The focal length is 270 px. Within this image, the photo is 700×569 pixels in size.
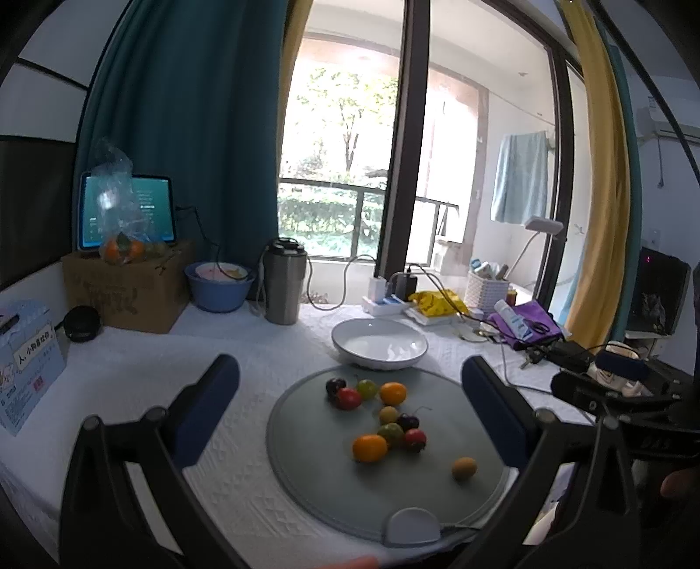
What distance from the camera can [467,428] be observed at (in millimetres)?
296

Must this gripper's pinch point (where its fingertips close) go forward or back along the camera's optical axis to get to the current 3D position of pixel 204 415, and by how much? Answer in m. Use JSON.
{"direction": "back", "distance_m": 0.055}

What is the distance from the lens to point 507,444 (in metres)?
0.066

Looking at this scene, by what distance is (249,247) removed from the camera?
593 millimetres

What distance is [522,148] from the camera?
1.429 meters

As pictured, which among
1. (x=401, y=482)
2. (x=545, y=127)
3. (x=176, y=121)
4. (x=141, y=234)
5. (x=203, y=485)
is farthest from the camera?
(x=545, y=127)

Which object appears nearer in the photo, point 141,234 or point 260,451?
point 260,451

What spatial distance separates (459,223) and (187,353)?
7.823 feet

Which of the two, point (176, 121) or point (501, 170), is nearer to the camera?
point (176, 121)

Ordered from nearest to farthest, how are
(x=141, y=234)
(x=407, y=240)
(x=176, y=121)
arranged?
(x=141, y=234) → (x=176, y=121) → (x=407, y=240)

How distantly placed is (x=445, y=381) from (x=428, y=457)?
17.2cm

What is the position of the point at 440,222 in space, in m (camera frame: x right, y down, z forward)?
(0.854, -0.552, 2.316)

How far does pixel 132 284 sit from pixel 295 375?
32.7 centimetres

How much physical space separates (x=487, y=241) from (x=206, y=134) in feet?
7.673

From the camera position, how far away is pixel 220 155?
0.529 m

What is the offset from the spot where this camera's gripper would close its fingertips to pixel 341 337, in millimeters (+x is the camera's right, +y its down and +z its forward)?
(-11, 68, 362)

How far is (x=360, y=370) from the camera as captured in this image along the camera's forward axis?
1.378 feet

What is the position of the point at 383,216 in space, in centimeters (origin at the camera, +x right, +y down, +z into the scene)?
(11.0, -19.7, 78.1)

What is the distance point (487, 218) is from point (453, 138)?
0.775 metres

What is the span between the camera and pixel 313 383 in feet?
1.225

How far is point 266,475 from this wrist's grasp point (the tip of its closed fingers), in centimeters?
19.7

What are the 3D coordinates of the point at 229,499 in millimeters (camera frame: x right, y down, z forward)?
(-110, 203, 170)

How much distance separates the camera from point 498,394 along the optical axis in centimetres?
7.8

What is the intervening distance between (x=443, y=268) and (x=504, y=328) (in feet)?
6.051

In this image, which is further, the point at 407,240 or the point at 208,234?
the point at 407,240

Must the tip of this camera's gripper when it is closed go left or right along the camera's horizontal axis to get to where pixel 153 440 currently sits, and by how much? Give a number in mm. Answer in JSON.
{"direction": "left", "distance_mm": 55}

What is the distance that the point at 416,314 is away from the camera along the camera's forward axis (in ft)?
2.093
